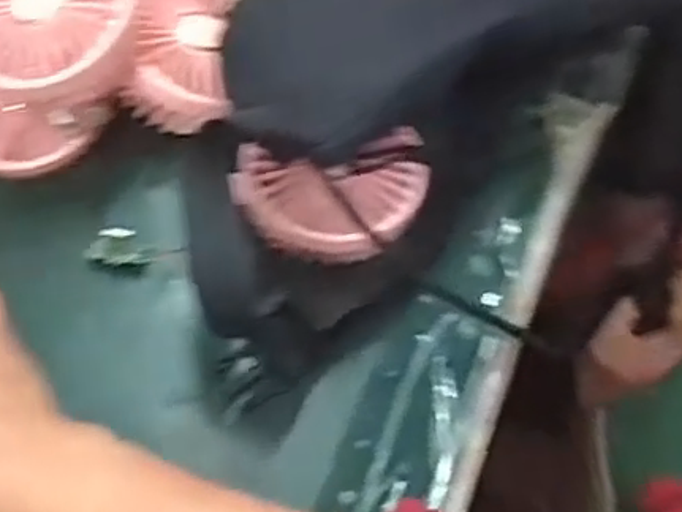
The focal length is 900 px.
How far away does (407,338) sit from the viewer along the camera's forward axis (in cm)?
46.0

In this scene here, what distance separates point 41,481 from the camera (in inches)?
13.38

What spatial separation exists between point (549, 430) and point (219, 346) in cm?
71.0

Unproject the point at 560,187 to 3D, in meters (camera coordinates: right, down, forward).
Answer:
(0.116, -0.039, 0.507)

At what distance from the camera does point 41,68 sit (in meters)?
0.399

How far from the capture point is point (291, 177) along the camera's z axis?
442 millimetres

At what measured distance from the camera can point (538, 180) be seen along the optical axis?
1.672 ft

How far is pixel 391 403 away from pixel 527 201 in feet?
0.456

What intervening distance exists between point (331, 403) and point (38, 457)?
0.499 ft

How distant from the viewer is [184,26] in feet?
1.492

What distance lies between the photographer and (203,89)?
451 millimetres

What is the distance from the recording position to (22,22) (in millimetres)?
405

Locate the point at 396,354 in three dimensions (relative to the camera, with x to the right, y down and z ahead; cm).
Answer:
(2.5, 4.8, 45.8)

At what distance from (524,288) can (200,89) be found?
0.637 feet

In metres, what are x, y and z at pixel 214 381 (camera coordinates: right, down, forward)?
(-0.062, 0.060, 0.435)

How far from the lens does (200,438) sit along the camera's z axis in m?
0.422
